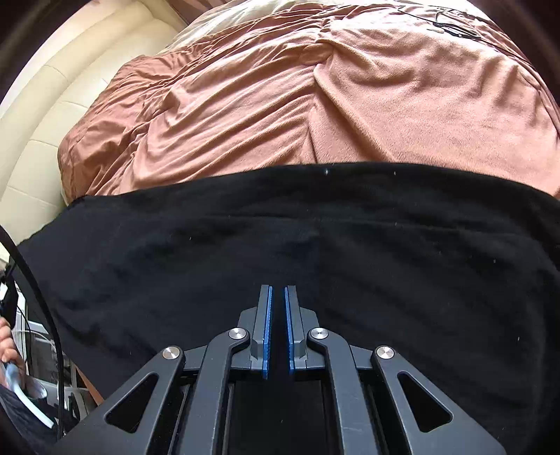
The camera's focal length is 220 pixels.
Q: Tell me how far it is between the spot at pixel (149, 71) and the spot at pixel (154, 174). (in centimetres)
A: approximately 54.4 cm
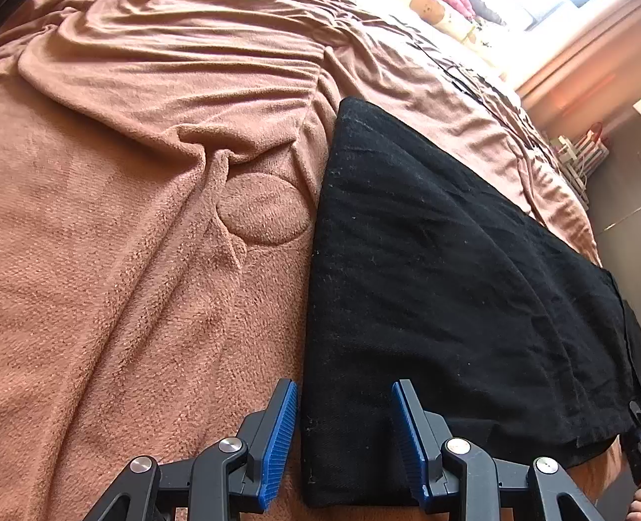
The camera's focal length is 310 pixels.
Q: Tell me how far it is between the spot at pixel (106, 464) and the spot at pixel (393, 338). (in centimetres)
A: approximately 13.4 cm
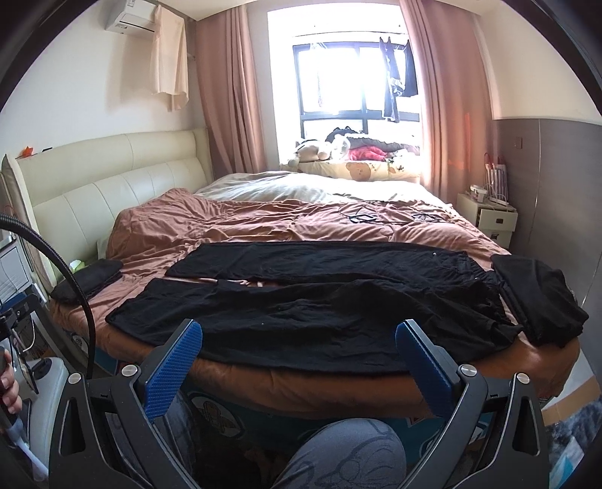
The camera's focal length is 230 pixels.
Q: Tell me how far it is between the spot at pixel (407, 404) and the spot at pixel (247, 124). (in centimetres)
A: approximately 195.3 cm
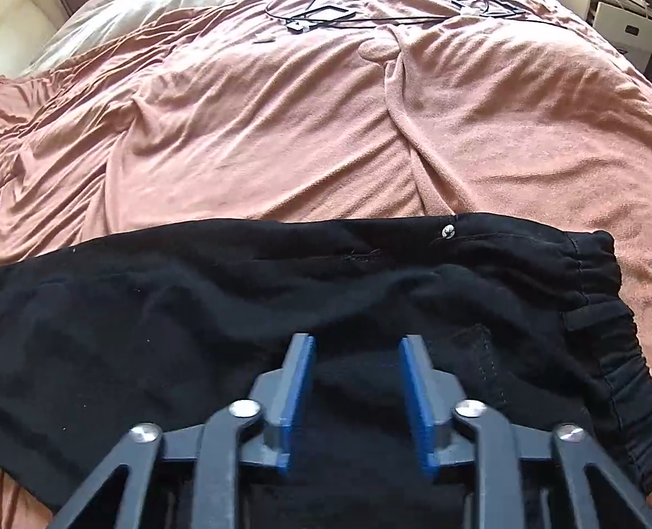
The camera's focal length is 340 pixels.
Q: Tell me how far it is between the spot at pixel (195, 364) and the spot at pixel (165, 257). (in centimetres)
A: approximately 10.2 cm
